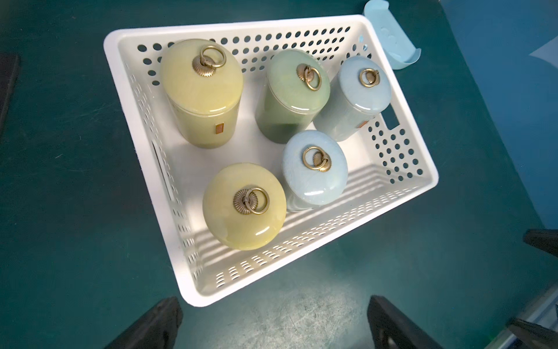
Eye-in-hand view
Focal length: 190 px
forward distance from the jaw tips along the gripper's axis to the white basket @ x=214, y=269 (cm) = 11
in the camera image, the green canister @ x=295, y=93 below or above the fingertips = above
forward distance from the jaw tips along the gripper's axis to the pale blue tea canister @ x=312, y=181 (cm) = 12
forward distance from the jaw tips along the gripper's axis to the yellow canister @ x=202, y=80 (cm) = 15
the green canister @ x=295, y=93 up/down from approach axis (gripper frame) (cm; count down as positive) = -8
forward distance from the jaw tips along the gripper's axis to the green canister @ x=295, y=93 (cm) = 17
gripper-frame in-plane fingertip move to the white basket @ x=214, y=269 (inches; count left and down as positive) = 3, 4
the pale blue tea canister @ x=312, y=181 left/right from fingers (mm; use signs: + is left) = -38
